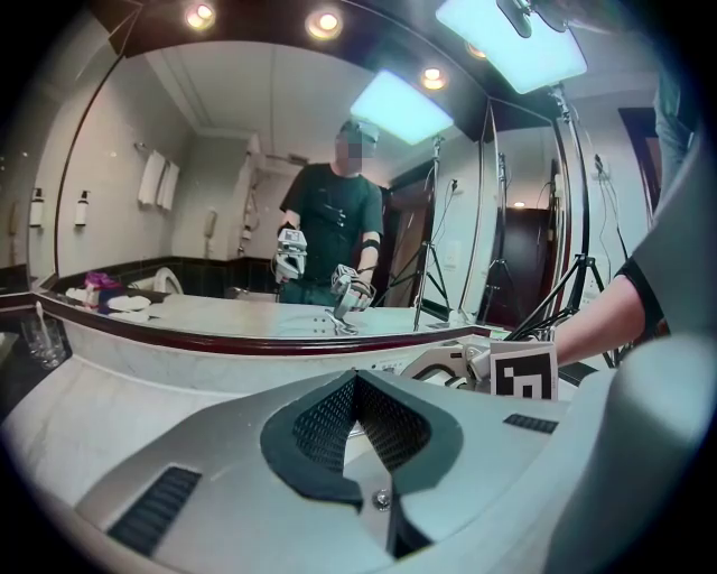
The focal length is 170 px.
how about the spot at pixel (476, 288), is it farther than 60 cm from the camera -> yes
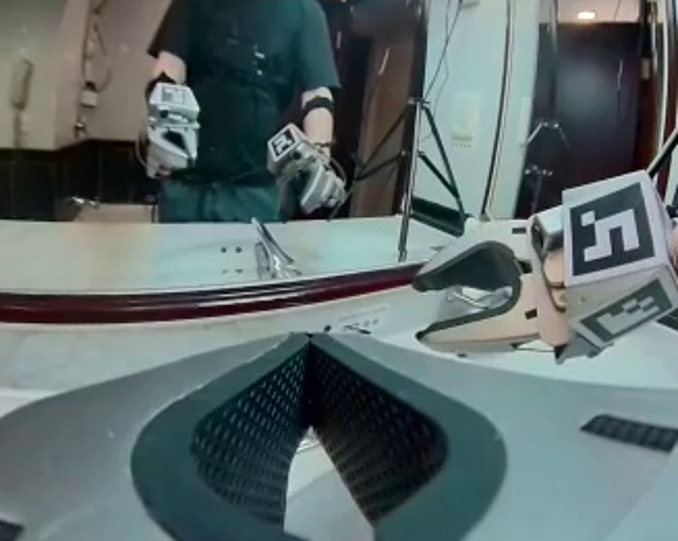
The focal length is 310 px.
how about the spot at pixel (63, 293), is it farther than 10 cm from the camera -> yes
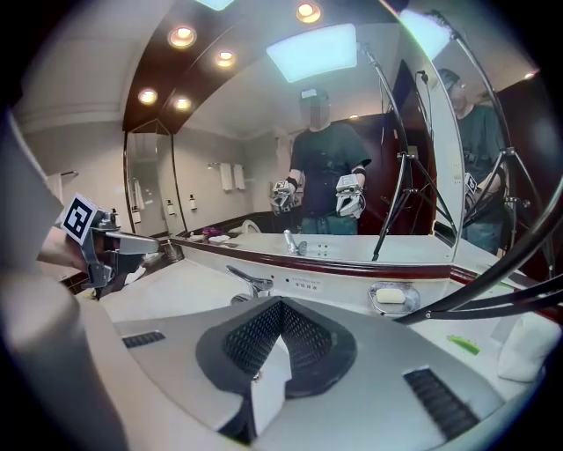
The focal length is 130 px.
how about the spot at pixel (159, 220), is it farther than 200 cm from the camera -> no
